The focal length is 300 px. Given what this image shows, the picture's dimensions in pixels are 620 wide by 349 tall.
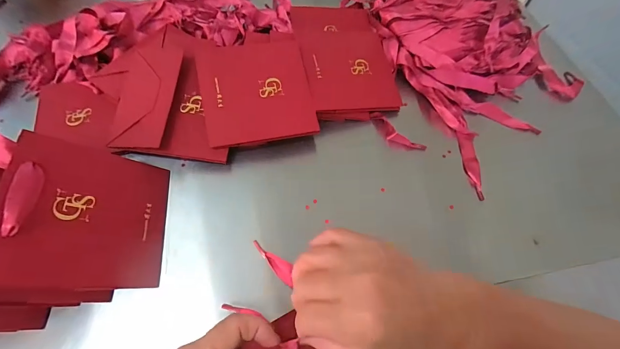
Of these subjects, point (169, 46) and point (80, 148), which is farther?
point (169, 46)

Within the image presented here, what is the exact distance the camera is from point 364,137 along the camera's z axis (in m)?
0.439

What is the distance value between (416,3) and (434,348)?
0.497 meters

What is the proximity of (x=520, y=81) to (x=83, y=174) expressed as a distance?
59.1 cm

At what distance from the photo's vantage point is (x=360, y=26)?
1.745 feet

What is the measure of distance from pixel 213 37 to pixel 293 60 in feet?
0.440

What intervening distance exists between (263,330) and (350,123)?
29.2 cm

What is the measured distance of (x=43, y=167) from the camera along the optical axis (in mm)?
267

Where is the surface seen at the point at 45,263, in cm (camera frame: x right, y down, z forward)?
(-22.6, 7.6, 25.3)

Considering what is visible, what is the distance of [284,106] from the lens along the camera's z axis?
0.389m

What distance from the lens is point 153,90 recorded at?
14.48 inches

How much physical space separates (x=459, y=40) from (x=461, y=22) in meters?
0.025

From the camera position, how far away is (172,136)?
365 mm

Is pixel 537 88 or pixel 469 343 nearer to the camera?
pixel 469 343

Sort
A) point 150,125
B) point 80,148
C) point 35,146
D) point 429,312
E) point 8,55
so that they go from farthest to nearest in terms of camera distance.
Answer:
point 8,55
point 150,125
point 80,148
point 35,146
point 429,312

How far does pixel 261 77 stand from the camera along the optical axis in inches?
15.43

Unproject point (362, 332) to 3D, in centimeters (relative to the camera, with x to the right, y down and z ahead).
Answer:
(3.1, 9.2, 17.3)

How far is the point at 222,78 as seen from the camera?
38.4 cm

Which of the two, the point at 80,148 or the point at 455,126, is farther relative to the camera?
the point at 455,126

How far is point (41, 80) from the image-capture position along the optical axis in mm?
432

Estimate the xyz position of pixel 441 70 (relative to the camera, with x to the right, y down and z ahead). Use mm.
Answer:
(202, -160, 455)

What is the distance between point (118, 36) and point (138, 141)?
0.203m

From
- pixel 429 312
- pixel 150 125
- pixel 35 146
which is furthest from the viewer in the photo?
pixel 150 125
